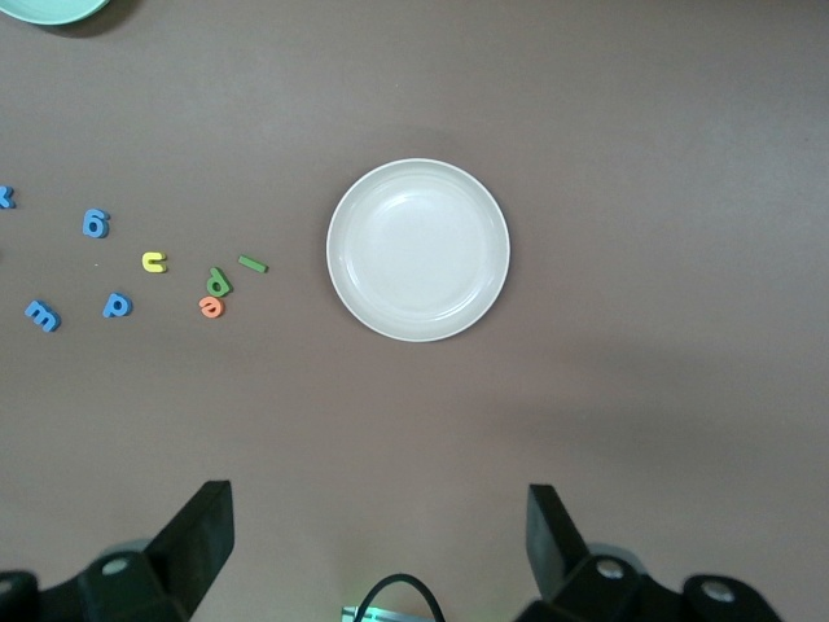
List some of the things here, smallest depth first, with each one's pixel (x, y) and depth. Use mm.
- white plate: [419, 250], 564 mm
- blue letter: [5, 192], 584 mm
- blue letter: [95, 226], 587 mm
- orange letter: [211, 307], 594 mm
- blue letter: [117, 305], 607 mm
- blue letter: [40, 312], 612 mm

